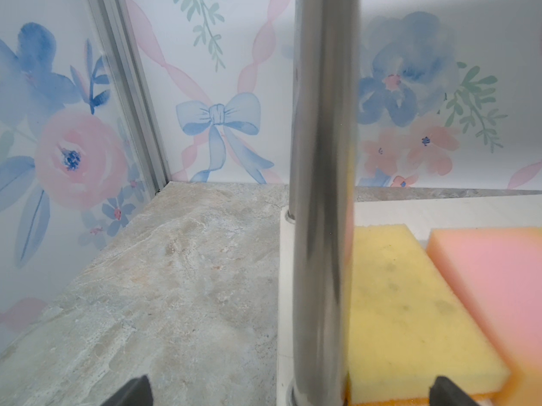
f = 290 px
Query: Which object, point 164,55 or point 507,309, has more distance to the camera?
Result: point 164,55
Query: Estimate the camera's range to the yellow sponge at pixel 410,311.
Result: ~14.2 cm
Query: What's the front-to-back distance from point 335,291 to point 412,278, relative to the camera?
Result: ~7.8 cm
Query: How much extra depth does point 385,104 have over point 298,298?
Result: ~34.5 cm
